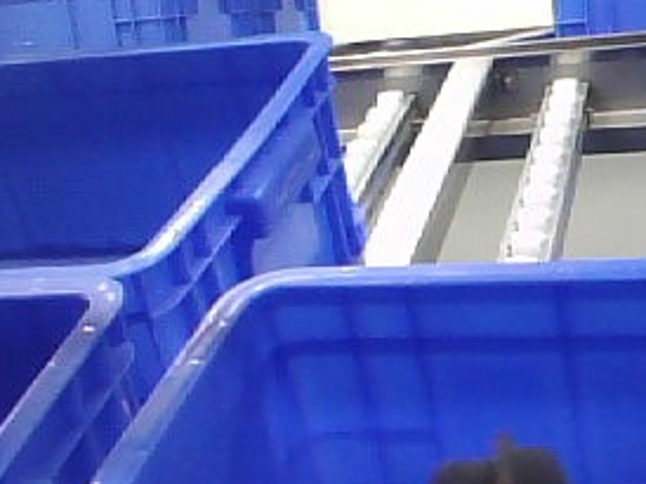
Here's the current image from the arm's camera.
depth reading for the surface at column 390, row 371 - 51.4 cm.
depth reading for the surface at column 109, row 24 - 171.8 cm.
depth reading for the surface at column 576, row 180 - 105.2 cm.
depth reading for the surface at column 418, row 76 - 117.0 cm.
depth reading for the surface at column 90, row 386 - 49.7 cm.
